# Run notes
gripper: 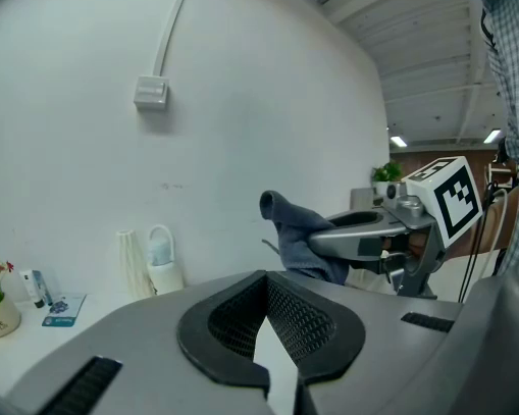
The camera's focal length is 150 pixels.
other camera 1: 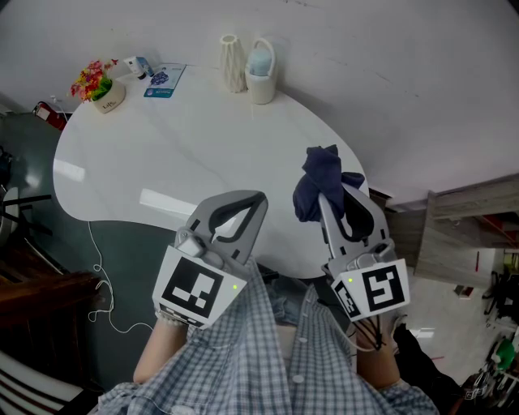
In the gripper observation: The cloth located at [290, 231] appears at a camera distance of 169 mm.
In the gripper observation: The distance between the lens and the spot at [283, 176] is 608 mm.
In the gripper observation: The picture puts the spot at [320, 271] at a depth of 155 mm.
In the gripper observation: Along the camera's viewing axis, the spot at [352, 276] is 918 mm out.
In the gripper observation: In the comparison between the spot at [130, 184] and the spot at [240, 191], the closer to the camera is the spot at [130, 184].
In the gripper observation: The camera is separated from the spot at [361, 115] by 912 mm.
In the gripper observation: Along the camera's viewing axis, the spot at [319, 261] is 157 mm out.
